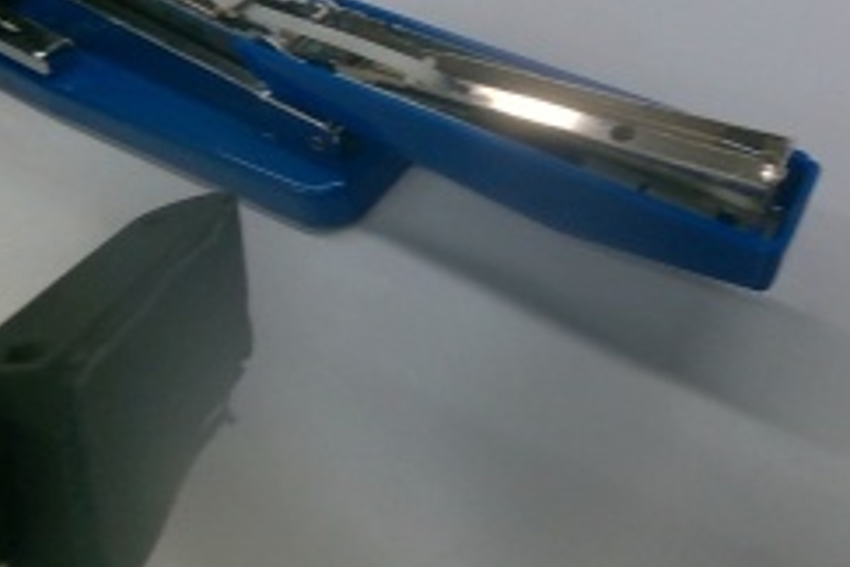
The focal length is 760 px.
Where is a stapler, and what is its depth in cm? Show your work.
Location: (292, 96)
Edges: (321, 225), (395, 17)
Size in the image = sqrt((395 - 321)^2 + (225 - 17)^2) = 221 px
True size: about 4.6 cm
Depth = focal length * true size / size in the image = 760 * 4.6 / 221 = 15.8 cm
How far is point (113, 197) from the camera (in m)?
0.168
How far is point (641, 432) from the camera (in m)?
0.131
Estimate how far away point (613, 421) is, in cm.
13.2
